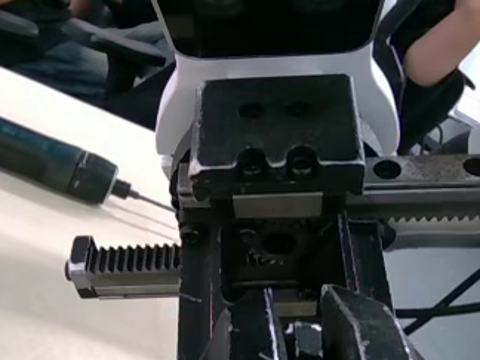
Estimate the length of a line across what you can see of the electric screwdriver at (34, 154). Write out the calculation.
Real span ≈ 3.5 cm
Edges: (26, 176), (42, 135)
Span in pixels = sqrt((42 - 26)^2 + (176 - 135)^2) = 44 px
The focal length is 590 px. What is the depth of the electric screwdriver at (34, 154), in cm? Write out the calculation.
Distance from the camera = focal length * real span / span in pixels = 590 * 3.5 / 44 = 46.9 cm
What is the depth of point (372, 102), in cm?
13.9
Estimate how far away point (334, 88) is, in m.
0.124
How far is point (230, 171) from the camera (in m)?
0.117
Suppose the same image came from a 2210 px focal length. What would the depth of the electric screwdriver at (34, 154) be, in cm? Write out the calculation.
Distance from the camera = focal length * real span / span in pixels = 2210 * 3.5 / 44 = 175.8 cm
